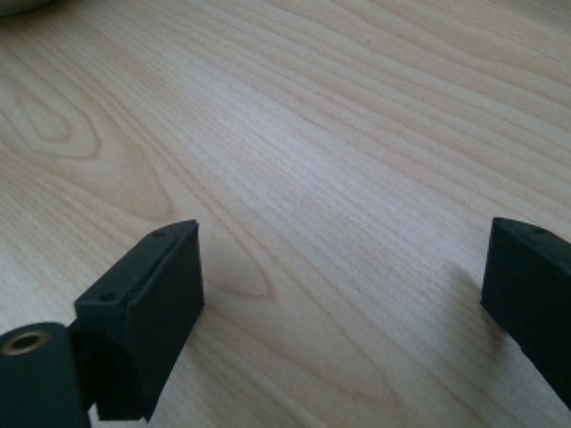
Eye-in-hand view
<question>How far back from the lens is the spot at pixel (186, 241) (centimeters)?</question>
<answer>The camera is separated from the spot at pixel (186, 241) by 7.9 cm.</answer>
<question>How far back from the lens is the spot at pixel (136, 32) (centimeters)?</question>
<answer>The camera is separated from the spot at pixel (136, 32) by 16.1 cm.</answer>
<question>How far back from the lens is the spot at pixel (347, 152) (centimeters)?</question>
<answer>The camera is separated from the spot at pixel (347, 152) by 12.5 cm.</answer>
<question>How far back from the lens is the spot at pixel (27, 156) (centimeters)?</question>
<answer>The camera is separated from the spot at pixel (27, 156) by 13.2 cm.</answer>
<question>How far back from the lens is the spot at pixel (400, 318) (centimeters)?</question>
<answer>The camera is separated from the spot at pixel (400, 318) by 9.8 cm.</answer>
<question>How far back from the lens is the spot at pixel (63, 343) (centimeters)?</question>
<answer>The camera is separated from the spot at pixel (63, 343) by 5.7 cm.</answer>
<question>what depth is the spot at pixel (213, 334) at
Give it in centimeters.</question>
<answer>The spot at pixel (213, 334) appears at a camera distance of 9.9 cm.</answer>
